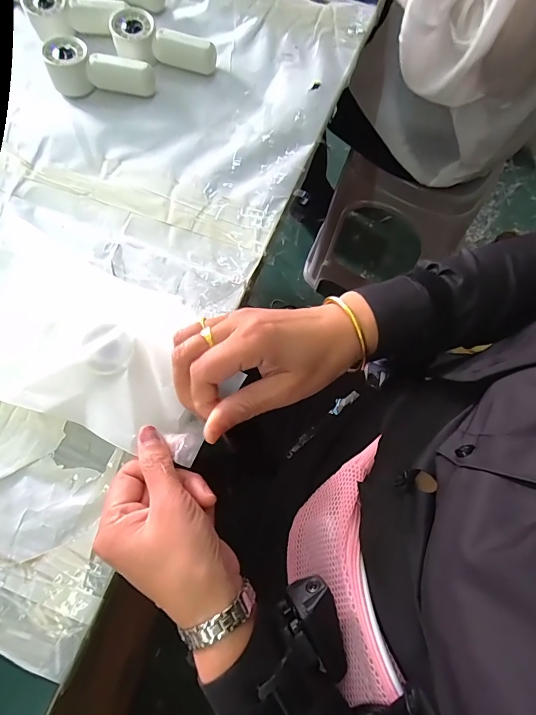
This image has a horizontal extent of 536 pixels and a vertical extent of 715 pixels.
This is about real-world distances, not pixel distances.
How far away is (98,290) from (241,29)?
369mm

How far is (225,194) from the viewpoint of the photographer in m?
0.413

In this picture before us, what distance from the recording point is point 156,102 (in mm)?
451

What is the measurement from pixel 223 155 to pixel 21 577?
41.9cm

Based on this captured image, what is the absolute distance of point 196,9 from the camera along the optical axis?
0.496m

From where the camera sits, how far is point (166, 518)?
0.257m

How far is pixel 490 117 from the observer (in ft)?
1.732

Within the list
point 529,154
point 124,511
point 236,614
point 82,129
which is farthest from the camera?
point 529,154

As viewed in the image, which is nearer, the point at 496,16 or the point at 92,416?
the point at 92,416

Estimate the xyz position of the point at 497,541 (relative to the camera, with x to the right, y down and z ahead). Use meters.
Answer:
(0.106, 0.085, 0.182)

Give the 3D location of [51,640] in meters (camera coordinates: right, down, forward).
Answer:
(-0.156, 0.204, 0.286)

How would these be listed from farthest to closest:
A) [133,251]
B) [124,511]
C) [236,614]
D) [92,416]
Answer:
[133,251] → [92,416] → [124,511] → [236,614]

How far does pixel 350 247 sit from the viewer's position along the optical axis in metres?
1.271

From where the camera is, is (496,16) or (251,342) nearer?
(251,342)

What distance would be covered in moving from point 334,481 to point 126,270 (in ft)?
0.901

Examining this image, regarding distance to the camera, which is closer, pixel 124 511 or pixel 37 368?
pixel 124 511

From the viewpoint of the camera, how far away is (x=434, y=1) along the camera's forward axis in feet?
1.383

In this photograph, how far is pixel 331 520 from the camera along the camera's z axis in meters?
0.335

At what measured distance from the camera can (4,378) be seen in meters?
0.312

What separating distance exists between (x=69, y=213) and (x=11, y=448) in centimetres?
22.9

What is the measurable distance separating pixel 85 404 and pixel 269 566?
1.202ft

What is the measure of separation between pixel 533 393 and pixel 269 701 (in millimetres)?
233

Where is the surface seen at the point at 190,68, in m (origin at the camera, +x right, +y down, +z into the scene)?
(-0.086, -0.319, 0.454)
